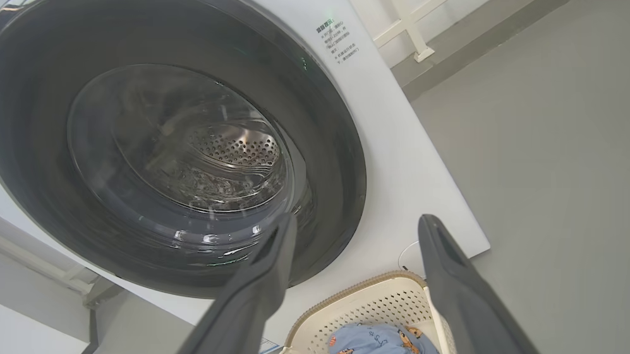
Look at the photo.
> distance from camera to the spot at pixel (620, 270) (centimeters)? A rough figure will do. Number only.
38
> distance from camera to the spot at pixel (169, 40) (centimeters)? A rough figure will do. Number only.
30
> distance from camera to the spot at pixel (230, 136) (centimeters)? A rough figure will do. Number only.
45
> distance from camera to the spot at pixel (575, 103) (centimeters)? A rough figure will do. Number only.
60
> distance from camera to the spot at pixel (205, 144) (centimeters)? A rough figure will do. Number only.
46
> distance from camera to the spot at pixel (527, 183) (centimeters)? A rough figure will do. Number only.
56
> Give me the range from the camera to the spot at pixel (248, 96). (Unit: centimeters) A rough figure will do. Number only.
33
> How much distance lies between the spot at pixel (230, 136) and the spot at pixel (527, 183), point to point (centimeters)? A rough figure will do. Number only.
54
